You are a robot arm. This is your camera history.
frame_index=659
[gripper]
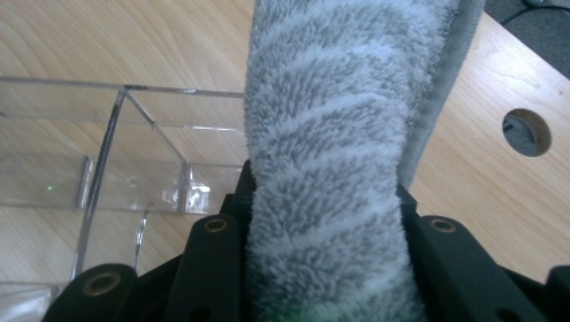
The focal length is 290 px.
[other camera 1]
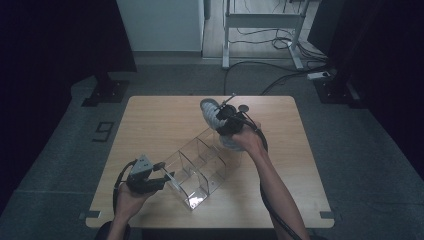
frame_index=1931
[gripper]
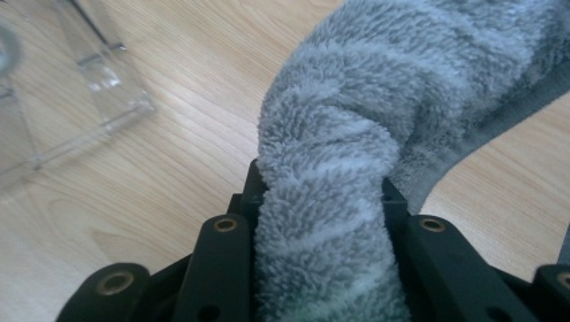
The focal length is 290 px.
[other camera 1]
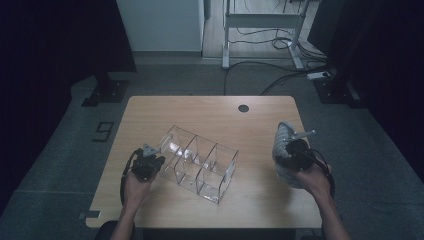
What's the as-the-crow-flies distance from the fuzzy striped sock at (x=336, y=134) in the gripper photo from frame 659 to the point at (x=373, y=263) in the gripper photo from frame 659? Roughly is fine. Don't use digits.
three centimetres
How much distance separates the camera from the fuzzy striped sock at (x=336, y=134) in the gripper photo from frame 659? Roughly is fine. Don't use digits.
seven centimetres
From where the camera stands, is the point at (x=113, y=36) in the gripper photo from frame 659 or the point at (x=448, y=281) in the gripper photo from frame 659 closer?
the point at (x=448, y=281) in the gripper photo from frame 659
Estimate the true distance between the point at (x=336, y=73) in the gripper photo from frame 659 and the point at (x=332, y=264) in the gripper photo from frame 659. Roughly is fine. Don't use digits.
four centimetres
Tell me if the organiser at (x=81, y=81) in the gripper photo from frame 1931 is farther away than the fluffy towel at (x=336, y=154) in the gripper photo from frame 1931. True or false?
true
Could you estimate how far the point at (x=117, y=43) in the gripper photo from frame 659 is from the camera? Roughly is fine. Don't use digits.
twenty-seven centimetres
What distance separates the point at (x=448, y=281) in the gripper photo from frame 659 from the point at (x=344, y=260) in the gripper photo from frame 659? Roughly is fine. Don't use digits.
two centimetres
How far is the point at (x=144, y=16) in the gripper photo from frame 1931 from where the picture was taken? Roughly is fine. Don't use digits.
twenty-seven centimetres
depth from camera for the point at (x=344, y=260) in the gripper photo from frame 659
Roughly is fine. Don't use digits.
six centimetres
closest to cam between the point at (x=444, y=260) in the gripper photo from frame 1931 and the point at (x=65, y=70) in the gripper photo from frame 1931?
the point at (x=444, y=260) in the gripper photo from frame 1931
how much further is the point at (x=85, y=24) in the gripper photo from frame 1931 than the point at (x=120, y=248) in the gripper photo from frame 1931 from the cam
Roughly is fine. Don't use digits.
six centimetres
